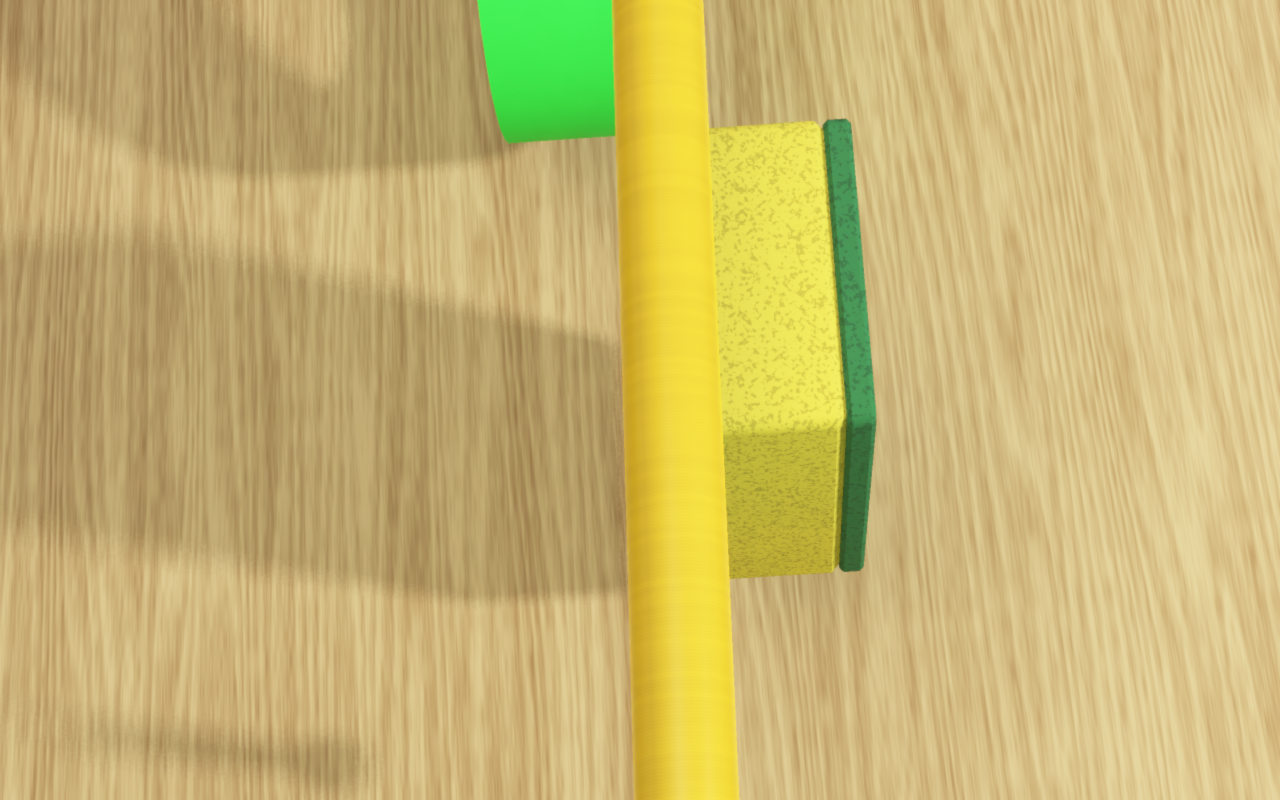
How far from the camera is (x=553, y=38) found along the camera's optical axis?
552 millimetres

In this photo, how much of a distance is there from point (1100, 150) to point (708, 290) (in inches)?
10.82

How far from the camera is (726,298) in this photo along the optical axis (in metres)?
0.465

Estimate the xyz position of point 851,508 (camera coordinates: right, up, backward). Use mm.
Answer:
(48, -25, -505)

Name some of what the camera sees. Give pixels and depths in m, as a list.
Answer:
- sponge (792, 348): 0.460 m

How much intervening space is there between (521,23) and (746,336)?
129 mm

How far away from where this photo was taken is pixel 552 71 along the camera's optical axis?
55.9 cm

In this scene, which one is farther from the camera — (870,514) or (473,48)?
(473,48)

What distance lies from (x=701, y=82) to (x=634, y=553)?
0.315 feet

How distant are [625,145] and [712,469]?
6.8 centimetres

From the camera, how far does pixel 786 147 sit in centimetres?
47.6

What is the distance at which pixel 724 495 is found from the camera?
403mm

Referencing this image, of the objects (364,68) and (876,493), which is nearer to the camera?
(876,493)

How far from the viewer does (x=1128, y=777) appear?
1.927 ft

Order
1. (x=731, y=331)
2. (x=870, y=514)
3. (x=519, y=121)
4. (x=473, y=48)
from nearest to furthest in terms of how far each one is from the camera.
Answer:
(x=731, y=331) < (x=519, y=121) < (x=870, y=514) < (x=473, y=48)

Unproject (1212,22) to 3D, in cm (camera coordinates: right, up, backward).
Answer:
(17.1, 11.3, -66.8)

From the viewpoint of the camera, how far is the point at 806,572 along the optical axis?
0.550 metres

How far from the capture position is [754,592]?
24.13 inches
